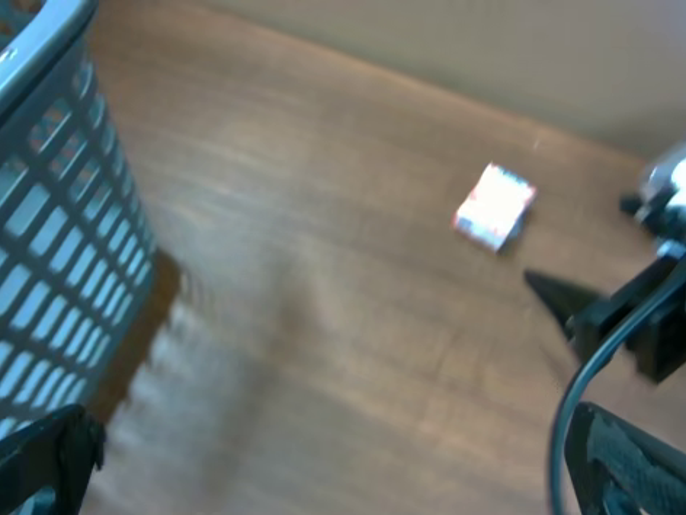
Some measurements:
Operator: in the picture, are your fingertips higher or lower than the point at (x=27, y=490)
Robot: Higher.
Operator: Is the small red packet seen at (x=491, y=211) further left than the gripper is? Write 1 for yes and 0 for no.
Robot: 0
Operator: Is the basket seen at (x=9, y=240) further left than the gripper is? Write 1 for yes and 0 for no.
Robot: 1
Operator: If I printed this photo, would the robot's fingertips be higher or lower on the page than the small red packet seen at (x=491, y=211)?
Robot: Lower.
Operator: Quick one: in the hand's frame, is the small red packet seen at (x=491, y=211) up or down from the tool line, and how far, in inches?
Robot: Down: 3.2 inches.
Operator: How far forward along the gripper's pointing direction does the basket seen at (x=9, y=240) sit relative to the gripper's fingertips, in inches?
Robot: Approximately 5.3 inches.
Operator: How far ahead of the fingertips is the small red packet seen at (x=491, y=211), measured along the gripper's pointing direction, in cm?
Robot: Approximately 35.6 centimeters.
